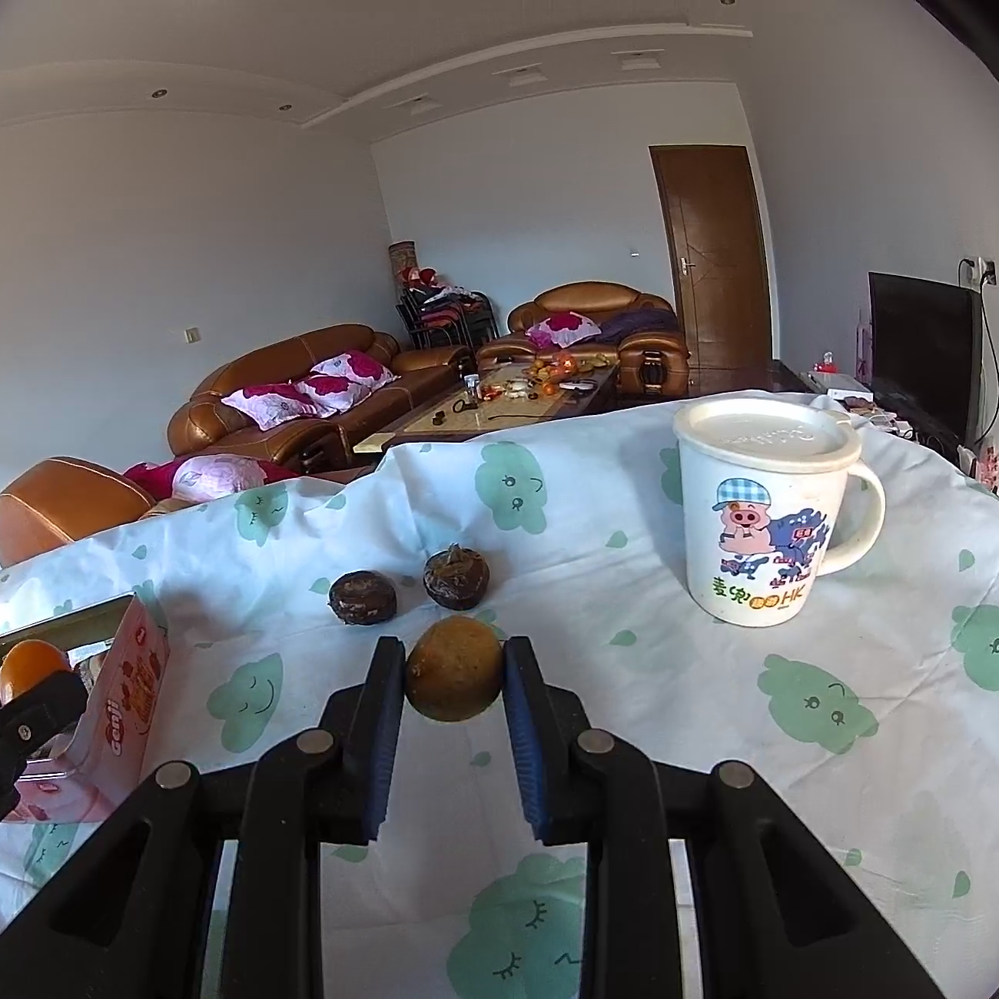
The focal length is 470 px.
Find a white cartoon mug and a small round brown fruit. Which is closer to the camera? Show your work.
White cartoon mug: at (765, 466), depth ≈ 15.6 cm
Small round brown fruit: at (453, 674), depth ≈ 11.3 cm
Comparison: 11.3 < 15.6
Answer: small round brown fruit
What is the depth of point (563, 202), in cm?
336.3
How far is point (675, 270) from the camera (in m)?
3.321
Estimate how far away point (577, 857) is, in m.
0.129
